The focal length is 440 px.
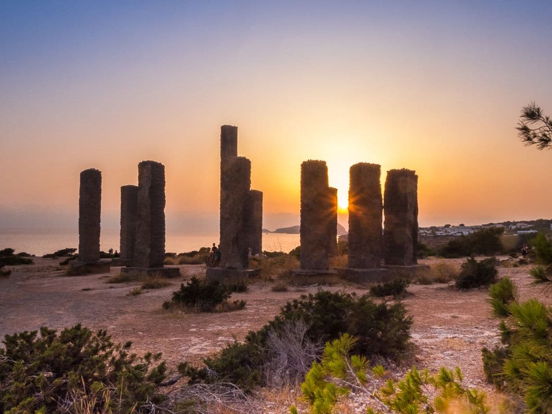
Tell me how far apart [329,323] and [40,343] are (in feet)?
11.3

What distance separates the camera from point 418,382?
2.43 meters

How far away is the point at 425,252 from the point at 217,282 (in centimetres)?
2065

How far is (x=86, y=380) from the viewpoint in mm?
3485

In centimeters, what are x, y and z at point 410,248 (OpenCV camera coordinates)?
(512, 160, 1683)

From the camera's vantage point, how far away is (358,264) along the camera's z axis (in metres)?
15.3

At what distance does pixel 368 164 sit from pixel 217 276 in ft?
21.8

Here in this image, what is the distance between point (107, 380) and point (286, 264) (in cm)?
1450

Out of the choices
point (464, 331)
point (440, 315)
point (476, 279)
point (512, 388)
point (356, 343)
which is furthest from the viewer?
point (476, 279)

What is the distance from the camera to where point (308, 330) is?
565 centimetres

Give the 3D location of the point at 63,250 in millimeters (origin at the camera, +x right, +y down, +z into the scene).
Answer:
(-16051, 3310, 32454)

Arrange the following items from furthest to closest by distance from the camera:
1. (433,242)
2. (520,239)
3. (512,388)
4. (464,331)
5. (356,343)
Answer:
(433,242) → (520,239) → (464,331) → (356,343) → (512,388)

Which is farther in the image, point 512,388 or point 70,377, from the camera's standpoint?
point 70,377

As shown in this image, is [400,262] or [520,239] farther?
[520,239]

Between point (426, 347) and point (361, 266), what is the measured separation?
9.17 metres

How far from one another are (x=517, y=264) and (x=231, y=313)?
13.8m

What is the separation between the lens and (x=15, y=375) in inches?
129

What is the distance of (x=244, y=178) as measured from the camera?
16.1 meters

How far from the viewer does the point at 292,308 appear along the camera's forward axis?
638cm

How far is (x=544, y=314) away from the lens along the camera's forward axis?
2.04m

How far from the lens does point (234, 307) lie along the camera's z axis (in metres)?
9.76

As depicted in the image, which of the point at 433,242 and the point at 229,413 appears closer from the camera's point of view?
the point at 229,413

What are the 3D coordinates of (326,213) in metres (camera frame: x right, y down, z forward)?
(1.78, 0.22, 15.50)
